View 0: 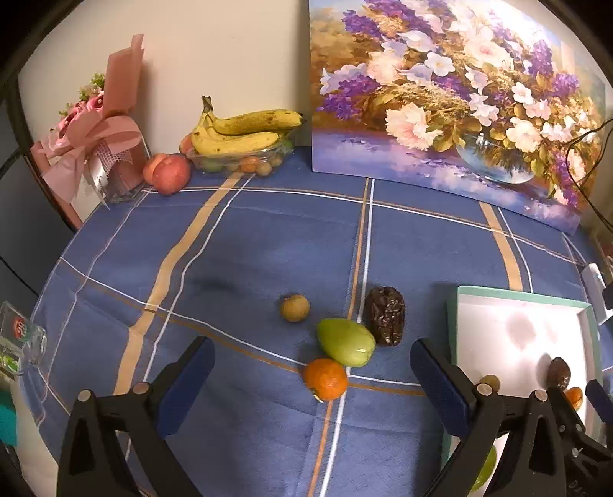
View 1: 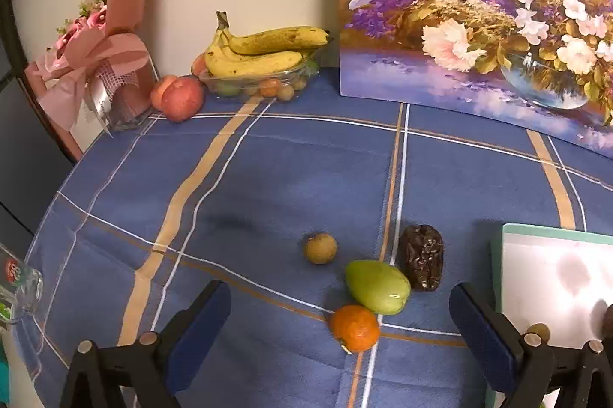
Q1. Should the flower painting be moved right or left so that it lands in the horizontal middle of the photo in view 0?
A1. left

